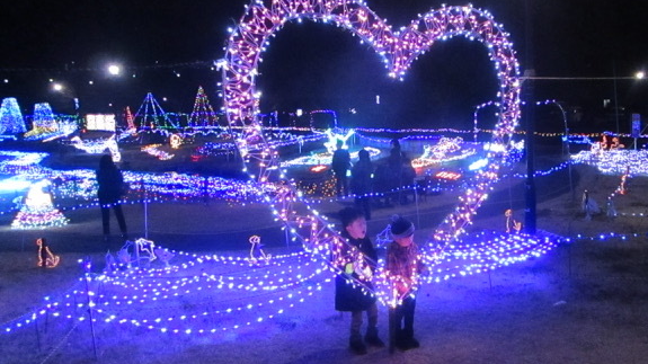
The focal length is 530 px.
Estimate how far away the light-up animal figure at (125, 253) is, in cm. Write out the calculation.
Opposite edges: (126, 240), (125, 267)
True span ~ 39.7 cm
Span in pixels = sqrt((126 - 125)**2 + (267 - 240)**2) = 27 px
Depth = focal length * true span / span in pixels = 530 * 39.7 / 27 = 779.3 cm
